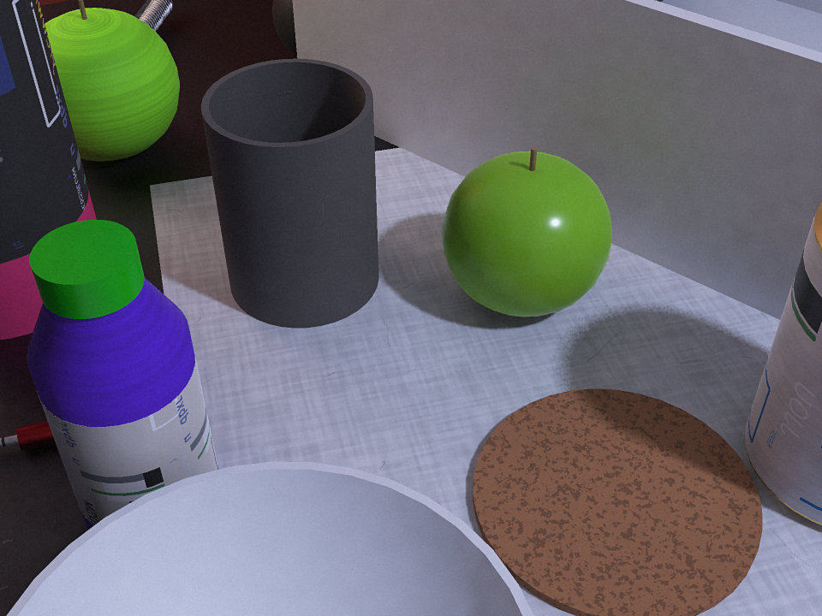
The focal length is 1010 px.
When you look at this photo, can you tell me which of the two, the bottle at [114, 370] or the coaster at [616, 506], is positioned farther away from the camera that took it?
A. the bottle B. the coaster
B

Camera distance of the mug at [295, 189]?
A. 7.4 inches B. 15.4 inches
B

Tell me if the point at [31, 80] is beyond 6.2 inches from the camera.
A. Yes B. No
A

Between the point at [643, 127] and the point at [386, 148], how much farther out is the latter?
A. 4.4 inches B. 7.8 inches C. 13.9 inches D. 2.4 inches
A

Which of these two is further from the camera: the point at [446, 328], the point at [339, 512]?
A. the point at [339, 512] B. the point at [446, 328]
B

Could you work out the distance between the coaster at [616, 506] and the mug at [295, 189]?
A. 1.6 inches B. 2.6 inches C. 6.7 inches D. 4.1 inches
C

